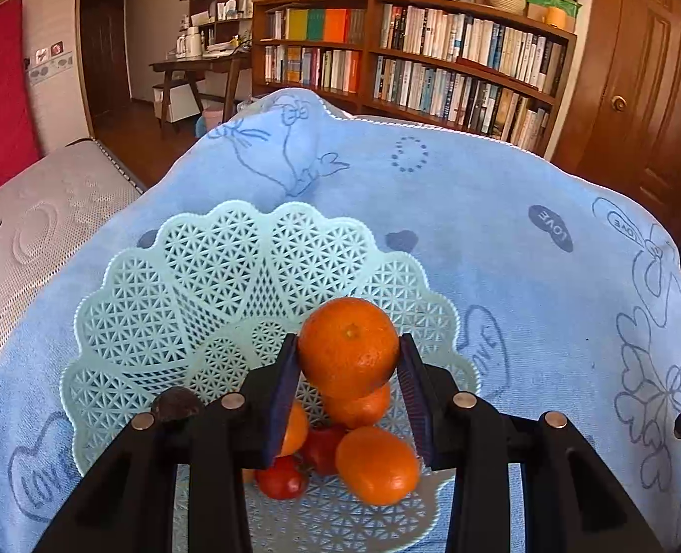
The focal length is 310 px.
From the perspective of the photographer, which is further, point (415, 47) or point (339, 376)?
point (415, 47)

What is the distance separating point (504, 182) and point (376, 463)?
37.8cm

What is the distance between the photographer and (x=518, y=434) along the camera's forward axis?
0.219ft

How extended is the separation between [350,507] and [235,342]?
122mm

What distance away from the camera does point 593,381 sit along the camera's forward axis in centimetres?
18.6

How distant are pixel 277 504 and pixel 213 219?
172 millimetres

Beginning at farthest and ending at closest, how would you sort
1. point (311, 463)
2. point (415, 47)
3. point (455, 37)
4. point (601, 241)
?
point (415, 47) > point (455, 37) > point (601, 241) > point (311, 463)

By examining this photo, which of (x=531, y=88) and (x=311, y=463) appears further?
(x=531, y=88)

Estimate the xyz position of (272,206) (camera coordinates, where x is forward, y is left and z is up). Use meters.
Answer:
(0.255, 0.058, 0.060)

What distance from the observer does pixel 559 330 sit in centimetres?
21.9

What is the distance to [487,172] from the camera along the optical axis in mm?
367

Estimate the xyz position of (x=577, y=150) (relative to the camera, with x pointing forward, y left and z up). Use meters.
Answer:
(0.933, -0.987, 0.516)

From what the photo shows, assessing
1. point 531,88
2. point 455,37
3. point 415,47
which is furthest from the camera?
point 415,47

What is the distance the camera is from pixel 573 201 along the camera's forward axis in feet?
1.190

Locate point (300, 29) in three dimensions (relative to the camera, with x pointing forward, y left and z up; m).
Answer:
(1.265, 0.223, 1.318)

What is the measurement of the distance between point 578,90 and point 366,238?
1.307 metres

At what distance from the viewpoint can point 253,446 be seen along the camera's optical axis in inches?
2.65

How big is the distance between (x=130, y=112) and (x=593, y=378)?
468.8 cm

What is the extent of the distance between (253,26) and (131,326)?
6.257 feet

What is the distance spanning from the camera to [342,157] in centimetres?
36.6

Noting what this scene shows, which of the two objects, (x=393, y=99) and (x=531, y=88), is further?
(x=393, y=99)

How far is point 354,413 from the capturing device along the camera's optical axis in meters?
0.144

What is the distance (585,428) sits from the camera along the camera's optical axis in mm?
159
